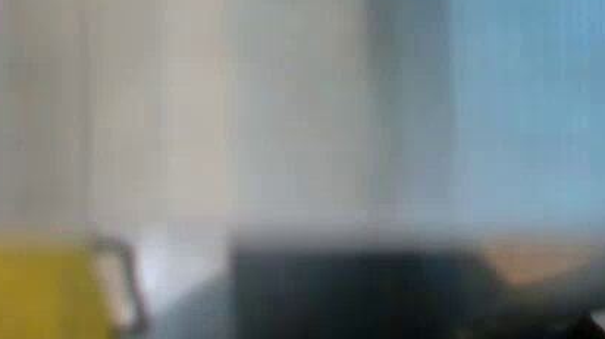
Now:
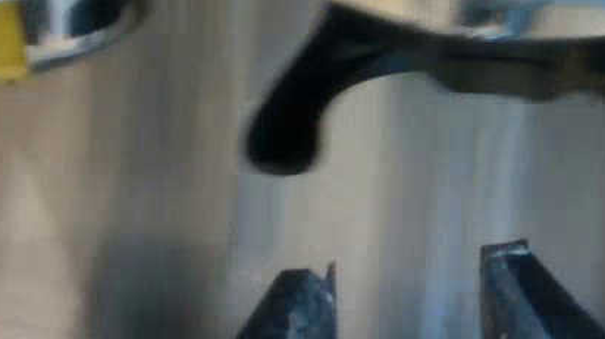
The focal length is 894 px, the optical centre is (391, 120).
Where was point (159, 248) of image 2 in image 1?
out of view
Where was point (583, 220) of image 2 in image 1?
out of view
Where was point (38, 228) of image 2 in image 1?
out of view
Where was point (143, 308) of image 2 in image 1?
out of view
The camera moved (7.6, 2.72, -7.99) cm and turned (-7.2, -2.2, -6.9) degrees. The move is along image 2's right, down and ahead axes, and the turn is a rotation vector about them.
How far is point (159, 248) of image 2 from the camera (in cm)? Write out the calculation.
In image 1: out of view, so can't triangulate
Depth by eye ≈ 25.4 cm
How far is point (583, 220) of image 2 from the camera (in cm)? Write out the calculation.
In image 1: out of view, so can't triangulate
Depth by eye ≈ 22.6 cm
